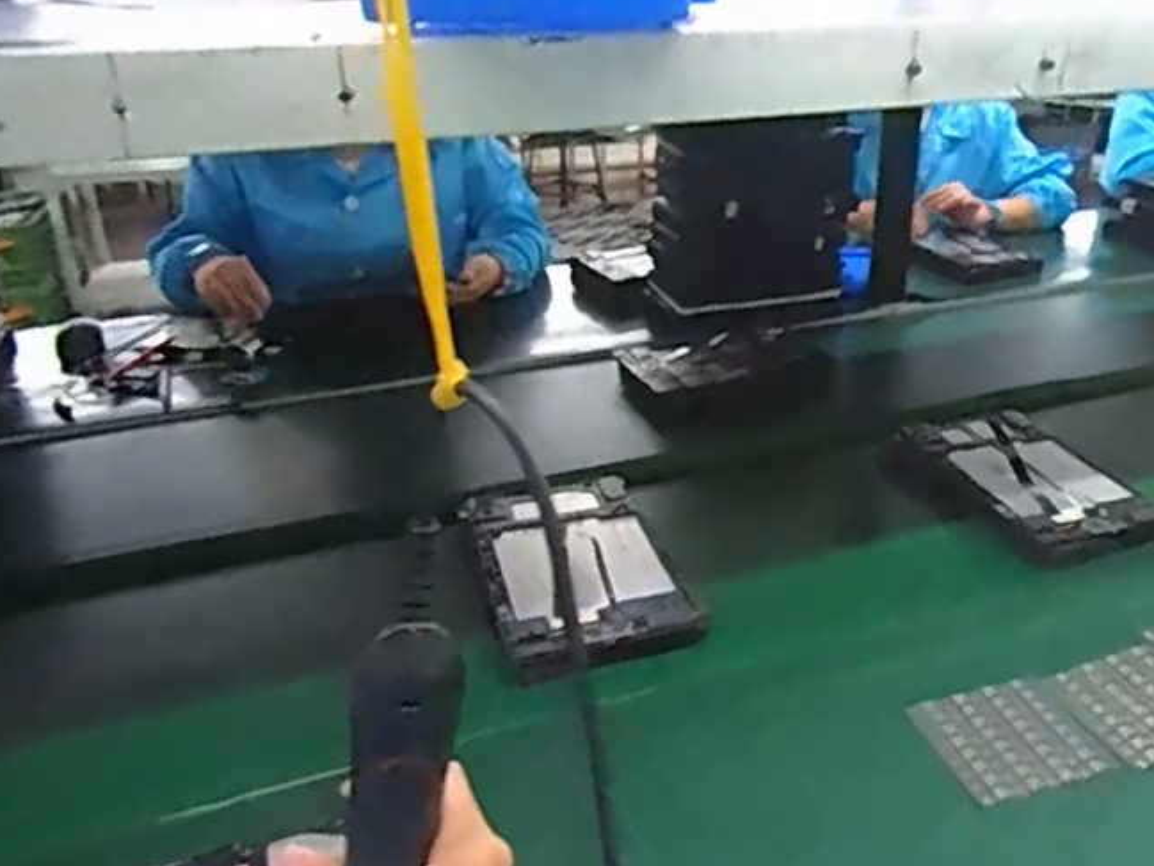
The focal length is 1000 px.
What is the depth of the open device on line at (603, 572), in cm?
85.5
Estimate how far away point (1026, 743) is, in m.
0.690
